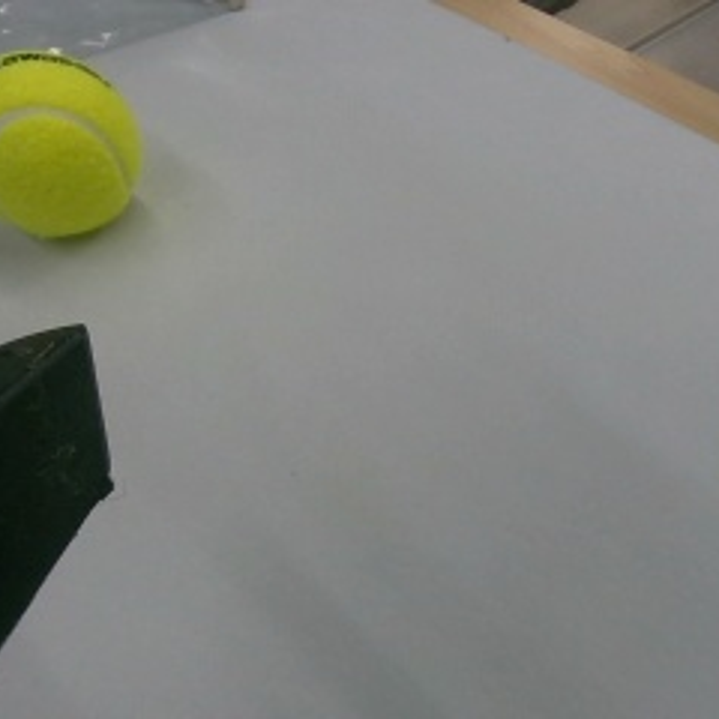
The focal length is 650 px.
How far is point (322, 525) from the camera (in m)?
0.199
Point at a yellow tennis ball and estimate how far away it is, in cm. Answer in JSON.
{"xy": [40, 124], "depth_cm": 21.8}
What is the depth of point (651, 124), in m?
0.359
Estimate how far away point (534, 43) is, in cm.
42.5
